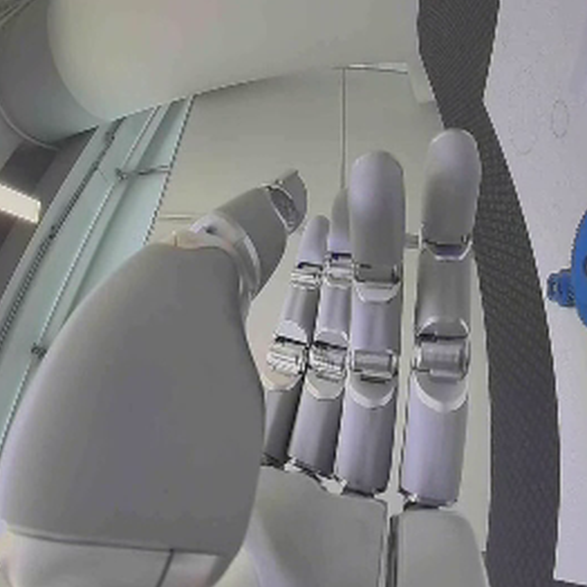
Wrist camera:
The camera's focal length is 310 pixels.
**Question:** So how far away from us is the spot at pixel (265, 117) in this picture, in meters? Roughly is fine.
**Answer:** Maybe 1.4 meters.

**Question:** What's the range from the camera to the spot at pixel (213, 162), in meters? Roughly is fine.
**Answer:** The depth is 1.4 meters.

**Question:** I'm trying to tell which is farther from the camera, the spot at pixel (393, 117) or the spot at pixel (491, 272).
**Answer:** The spot at pixel (393, 117) is deeper.

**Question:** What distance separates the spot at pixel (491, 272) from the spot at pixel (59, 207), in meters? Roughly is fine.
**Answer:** Approximately 1.9 meters.

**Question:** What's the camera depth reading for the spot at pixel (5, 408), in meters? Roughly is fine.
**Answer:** 1.2 meters, roughly.

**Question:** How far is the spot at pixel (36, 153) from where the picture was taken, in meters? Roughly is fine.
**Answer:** The camera is 1.3 meters from the spot at pixel (36, 153).

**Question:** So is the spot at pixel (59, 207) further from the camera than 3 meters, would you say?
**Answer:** nope

